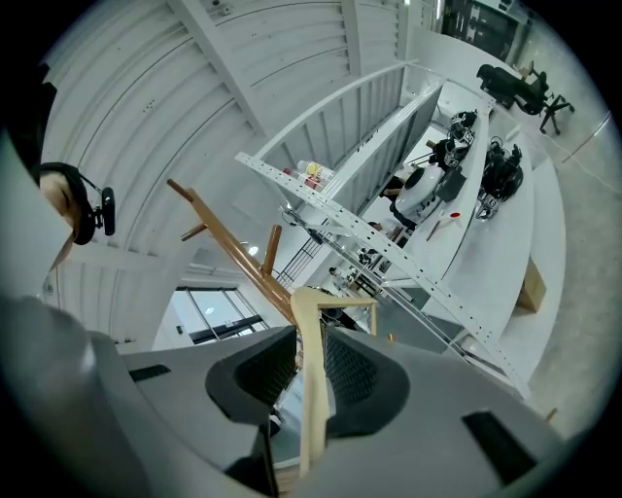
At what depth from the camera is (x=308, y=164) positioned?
540 millimetres

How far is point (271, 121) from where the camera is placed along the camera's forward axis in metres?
1.269

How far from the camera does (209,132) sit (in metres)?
0.974

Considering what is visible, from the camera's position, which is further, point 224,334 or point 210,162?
point 224,334

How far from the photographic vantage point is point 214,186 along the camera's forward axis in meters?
1.378

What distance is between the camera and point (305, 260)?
15.846 feet

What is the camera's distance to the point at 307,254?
4828 millimetres

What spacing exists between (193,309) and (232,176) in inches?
141.25

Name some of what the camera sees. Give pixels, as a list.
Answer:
- pale wooden clothes hanger (311, 395)

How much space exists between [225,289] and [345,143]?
5499 mm

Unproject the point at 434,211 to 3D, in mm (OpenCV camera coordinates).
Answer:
(706, -218, 680)

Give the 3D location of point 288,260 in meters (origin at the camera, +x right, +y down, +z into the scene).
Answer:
(-0.789, 0.358, 4.917)

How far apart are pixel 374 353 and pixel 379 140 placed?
0.703 m

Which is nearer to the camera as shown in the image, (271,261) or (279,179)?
(271,261)

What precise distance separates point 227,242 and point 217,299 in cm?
504.3

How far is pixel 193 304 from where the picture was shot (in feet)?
10.379

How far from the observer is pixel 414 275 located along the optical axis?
0.364 metres

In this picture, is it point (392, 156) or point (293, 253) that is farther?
point (293, 253)
